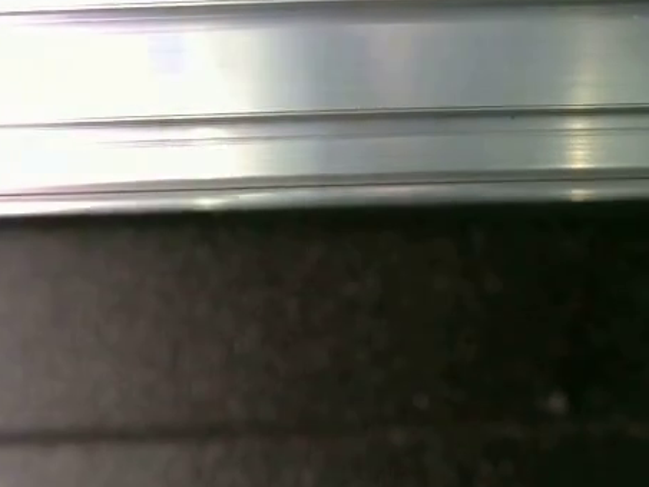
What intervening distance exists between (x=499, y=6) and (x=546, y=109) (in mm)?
40

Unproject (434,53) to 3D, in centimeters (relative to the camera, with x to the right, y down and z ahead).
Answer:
(3.8, -6.5, 19.6)

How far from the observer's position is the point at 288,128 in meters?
0.197

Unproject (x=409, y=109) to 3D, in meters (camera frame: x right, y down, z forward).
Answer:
(0.029, -0.045, 0.194)

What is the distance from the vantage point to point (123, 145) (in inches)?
7.91

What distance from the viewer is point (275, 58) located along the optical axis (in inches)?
7.92

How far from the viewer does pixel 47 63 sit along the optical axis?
207 millimetres

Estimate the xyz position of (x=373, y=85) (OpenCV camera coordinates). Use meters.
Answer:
(0.017, -0.054, 0.196)

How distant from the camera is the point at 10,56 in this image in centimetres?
20.9

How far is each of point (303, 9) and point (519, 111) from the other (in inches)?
3.27

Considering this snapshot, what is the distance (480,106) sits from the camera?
0.628ft

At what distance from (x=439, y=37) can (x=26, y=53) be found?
144 mm

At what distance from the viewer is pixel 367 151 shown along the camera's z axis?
19.3 cm

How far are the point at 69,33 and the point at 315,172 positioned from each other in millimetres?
101

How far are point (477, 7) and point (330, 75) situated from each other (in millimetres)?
56

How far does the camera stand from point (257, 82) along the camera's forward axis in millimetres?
200

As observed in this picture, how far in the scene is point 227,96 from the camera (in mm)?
200

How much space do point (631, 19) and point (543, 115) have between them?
0.148 ft
